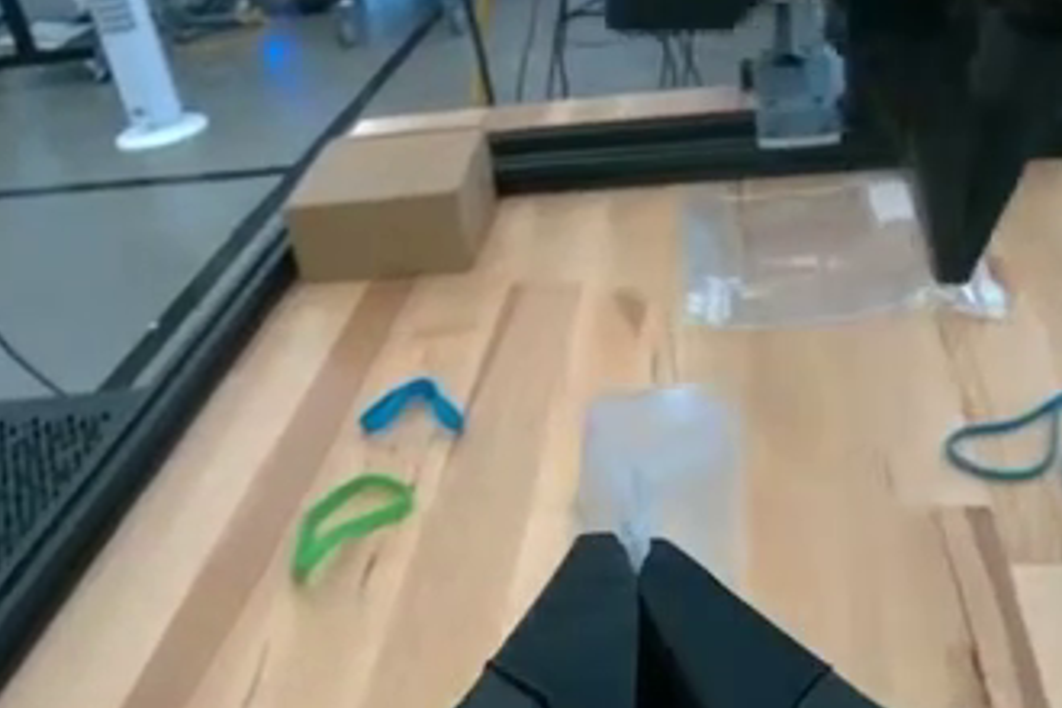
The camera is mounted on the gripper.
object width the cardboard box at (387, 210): 12 centimetres
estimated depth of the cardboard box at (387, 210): 60 centimetres
